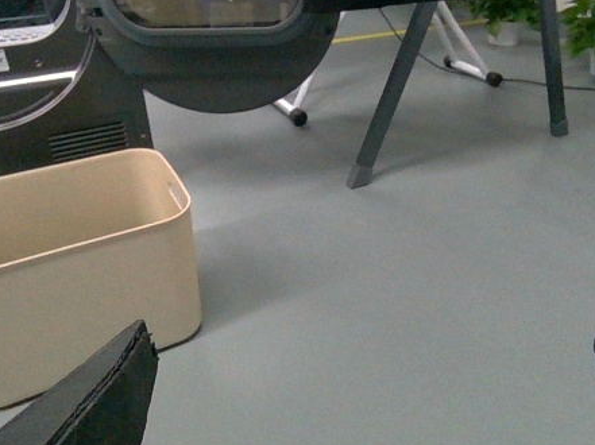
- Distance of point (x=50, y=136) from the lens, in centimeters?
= 105.8
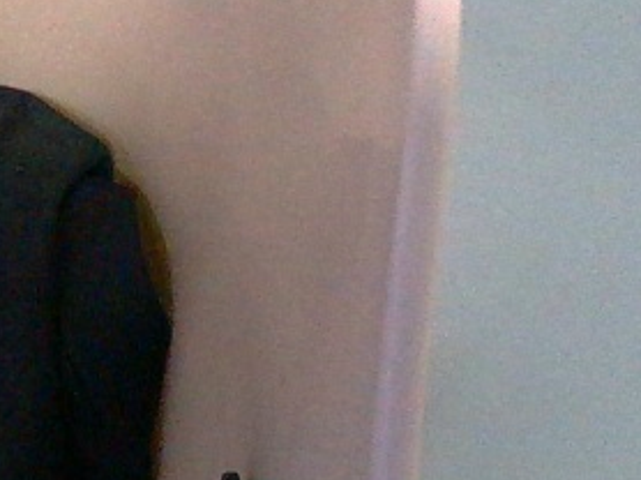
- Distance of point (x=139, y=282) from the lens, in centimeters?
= 18.4
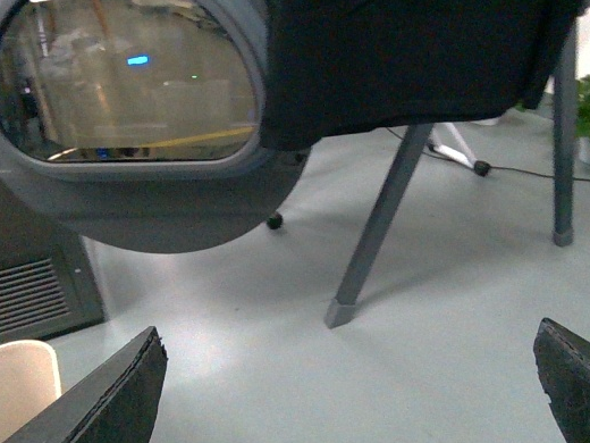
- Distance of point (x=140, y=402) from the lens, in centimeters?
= 8.6
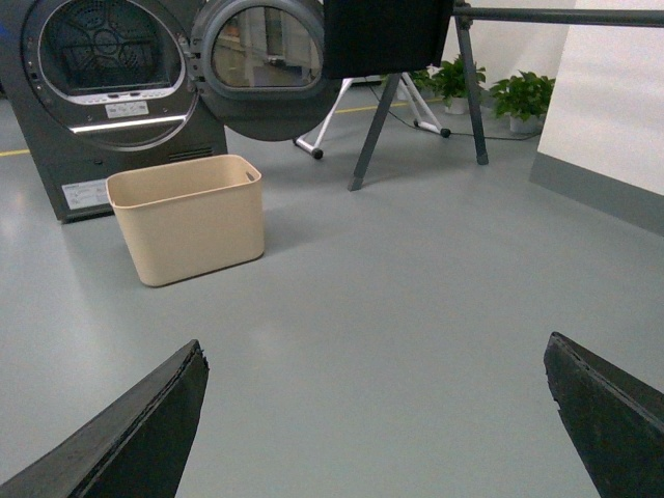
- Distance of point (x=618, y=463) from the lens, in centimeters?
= 7.8
